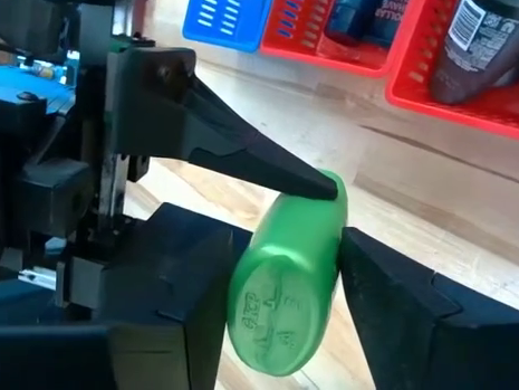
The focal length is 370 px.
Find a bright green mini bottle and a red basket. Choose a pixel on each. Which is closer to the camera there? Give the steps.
Bright green mini bottle: at (284, 279), depth ≈ 8.9 cm
Red basket: at (511, 112), depth ≈ 20.8 cm
Depths: 8.9 < 20.8
Answer: bright green mini bottle
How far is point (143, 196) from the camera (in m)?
0.504
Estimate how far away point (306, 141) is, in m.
0.315
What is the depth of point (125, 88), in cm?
10.6
